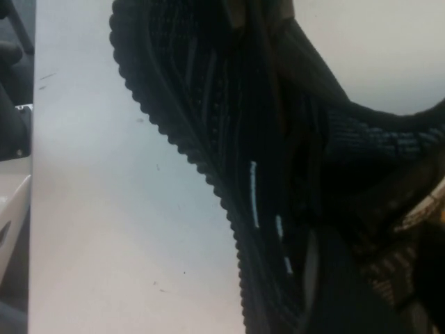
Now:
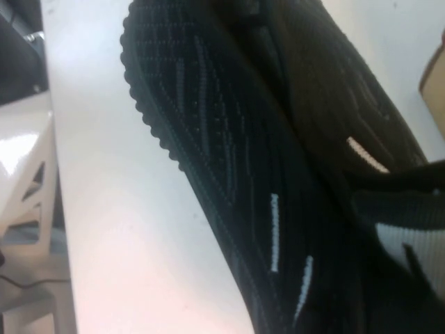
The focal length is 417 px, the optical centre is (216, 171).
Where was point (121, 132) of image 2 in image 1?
[108, 199]
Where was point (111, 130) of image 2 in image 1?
[99, 196]
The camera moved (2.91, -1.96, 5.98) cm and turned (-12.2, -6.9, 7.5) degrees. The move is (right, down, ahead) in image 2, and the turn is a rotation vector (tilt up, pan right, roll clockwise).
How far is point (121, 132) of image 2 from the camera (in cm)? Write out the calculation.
Same point in image 1: (108, 199)
Lens distortion: small
Corrected for the turn = (108, 199) rotated by (12.2, 6.9, -7.5) degrees = (159, 121)
Parallax in x = 159 − 121 = 38 px
Pixels from centre = 159 − 216 = -57 px
Depth = (focal length × move right − pixels from centre × move ahead) / parallax = (417 × 2.91 − (-57) × 5.98) / 38 = (1213.47 − (-340.86)) / 38 = 1554.33 / 38 = 40.9 cm
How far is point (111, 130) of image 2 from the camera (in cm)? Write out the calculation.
Same point in image 1: (99, 196)
Lens distortion: small
Corrected for the turn = (99, 196) rotated by (12.2, 6.9, -7.5) degrees = (149, 119)
Parallax in x = 149 − 111 = 38 px
Pixels from centre = 149 − 216 = -67 px
Depth = (focal length × move right − pixels from centre × move ahead) / parallax = (417 × 2.91 − (-67) × 5.98) / 38 = (1213.47 − (-400.66)) / 38 = 1614.13 / 38 = 42.5 cm
